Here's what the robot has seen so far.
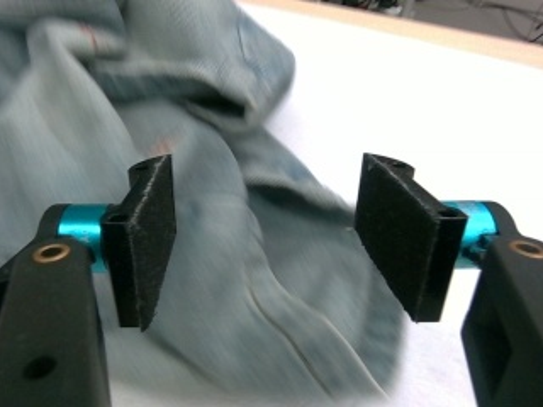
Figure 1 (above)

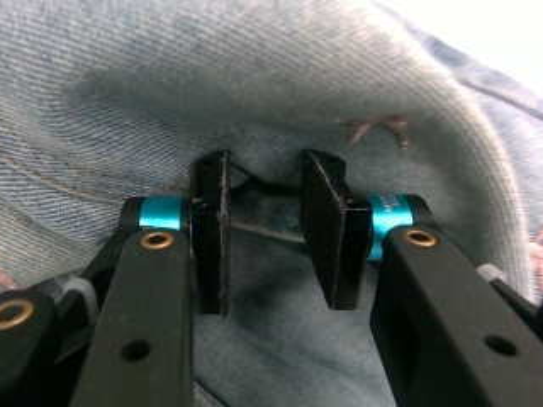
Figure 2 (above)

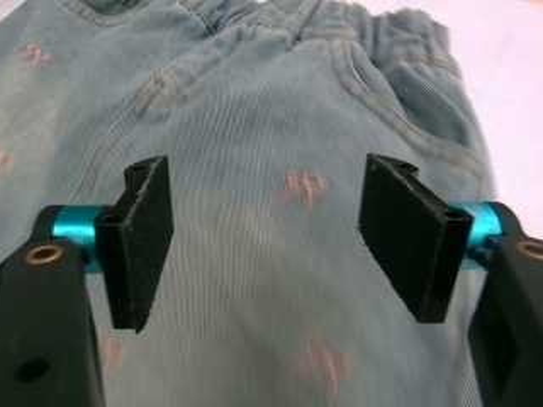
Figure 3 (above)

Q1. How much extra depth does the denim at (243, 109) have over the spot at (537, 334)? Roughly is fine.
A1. approx. 13 cm

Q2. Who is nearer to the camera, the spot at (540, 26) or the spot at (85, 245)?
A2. the spot at (85, 245)

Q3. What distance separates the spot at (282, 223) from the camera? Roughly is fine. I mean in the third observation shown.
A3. approx. 17 cm

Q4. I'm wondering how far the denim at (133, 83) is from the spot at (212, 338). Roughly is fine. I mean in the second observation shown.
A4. approx. 9 cm

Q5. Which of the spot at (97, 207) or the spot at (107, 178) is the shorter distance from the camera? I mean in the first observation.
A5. the spot at (97, 207)

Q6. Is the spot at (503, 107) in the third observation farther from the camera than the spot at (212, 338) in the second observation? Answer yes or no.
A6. yes

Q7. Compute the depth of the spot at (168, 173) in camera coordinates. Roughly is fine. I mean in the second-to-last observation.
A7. approx. 10 cm

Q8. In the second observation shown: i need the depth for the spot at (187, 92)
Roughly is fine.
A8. approx. 10 cm

